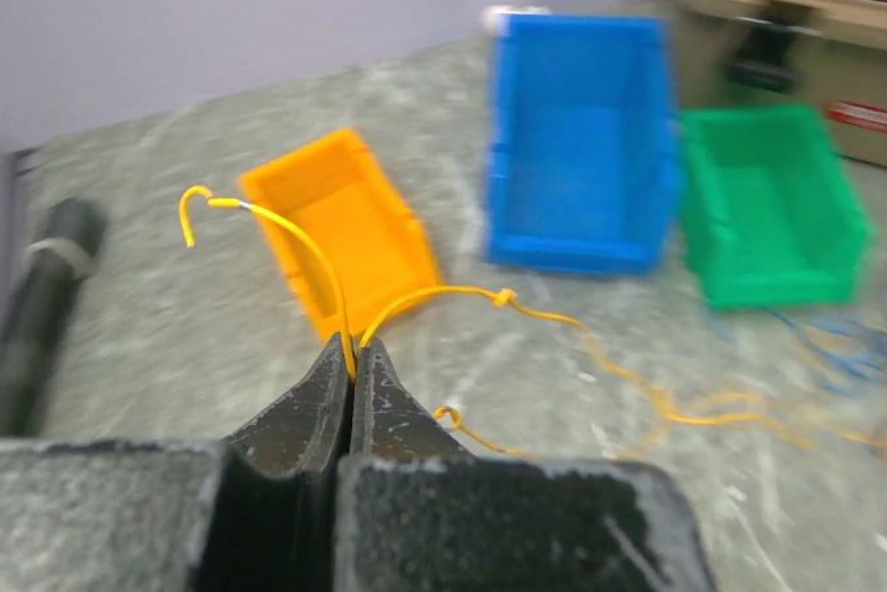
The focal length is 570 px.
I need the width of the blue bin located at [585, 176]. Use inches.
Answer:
Around 5.9 in across.
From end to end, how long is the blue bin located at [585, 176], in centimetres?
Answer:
I'd put the blue bin located at [585, 176] at 25.1 cm.
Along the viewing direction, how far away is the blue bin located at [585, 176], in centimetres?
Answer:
Around 59.6 cm.
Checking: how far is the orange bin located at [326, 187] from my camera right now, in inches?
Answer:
Roughly 23.3 in.
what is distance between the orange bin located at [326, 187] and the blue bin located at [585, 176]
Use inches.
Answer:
Just about 10.7 in.
